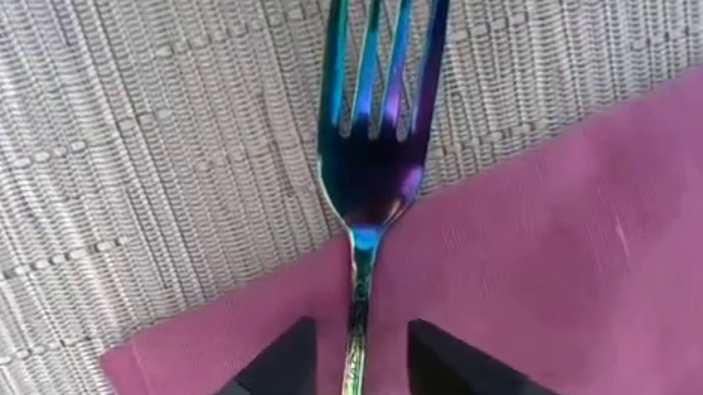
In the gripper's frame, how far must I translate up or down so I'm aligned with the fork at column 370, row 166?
1.5 inches up
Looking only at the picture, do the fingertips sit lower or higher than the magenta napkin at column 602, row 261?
lower
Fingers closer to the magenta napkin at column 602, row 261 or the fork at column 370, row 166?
fork
